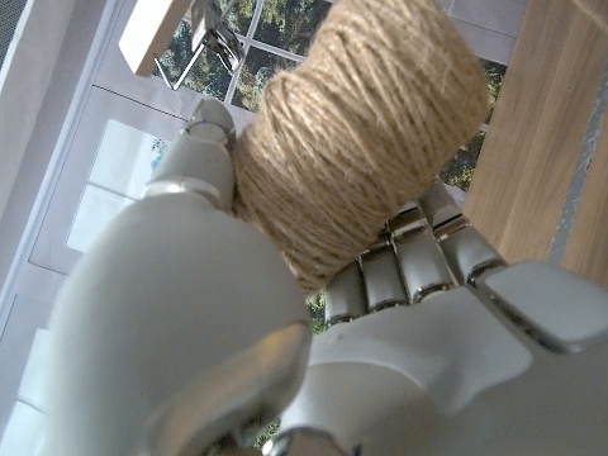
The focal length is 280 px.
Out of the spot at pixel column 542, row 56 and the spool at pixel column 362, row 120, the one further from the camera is the spot at pixel column 542, row 56.
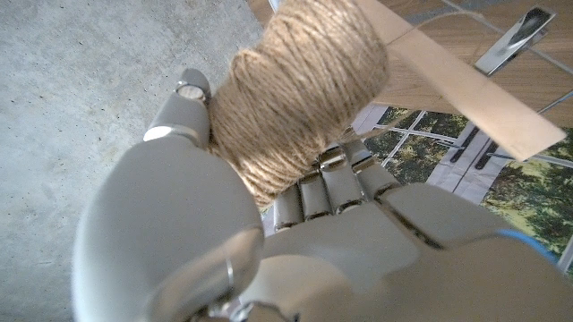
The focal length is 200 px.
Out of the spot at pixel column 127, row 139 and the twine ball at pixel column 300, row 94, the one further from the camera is the spot at pixel column 127, row 139.
